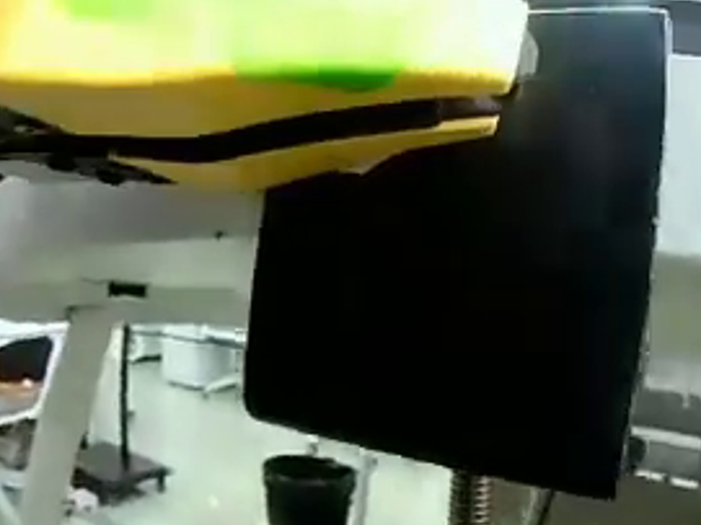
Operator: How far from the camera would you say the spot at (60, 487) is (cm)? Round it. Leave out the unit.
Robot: 57
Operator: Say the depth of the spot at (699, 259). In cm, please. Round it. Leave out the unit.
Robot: 5
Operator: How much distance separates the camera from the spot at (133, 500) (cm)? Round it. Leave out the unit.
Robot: 171
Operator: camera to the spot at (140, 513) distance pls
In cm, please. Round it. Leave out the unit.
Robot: 160
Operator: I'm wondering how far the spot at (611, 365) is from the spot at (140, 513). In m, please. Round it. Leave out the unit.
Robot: 1.89
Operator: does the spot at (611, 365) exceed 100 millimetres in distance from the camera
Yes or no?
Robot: No
